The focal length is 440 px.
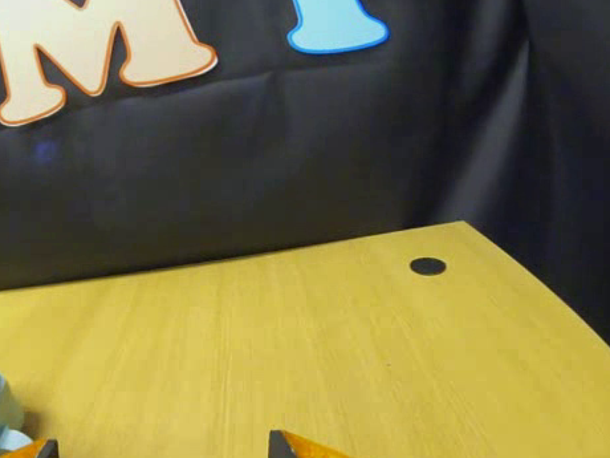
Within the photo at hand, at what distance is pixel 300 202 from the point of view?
740 millimetres

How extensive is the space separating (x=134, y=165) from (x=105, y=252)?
0.191 m

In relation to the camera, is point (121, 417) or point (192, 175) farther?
point (192, 175)

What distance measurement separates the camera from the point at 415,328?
0.514 metres

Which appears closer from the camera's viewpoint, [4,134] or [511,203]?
[4,134]

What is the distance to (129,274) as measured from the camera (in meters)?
0.717

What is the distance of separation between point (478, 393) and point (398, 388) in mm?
91

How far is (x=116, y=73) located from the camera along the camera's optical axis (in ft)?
1.945

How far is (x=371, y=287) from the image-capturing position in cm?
61.9

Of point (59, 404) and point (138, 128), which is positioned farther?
point (138, 128)

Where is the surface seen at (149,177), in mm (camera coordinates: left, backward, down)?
(252, -662, -100)

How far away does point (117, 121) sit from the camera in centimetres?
61.8

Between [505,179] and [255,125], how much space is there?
533 mm

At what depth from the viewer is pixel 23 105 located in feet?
1.837

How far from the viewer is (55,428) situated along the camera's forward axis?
0.350 metres

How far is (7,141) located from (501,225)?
0.980m

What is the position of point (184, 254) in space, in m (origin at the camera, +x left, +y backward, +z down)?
(0.211, -0.728, 0.050)

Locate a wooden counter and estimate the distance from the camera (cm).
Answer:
(317, 373), 44.5 cm
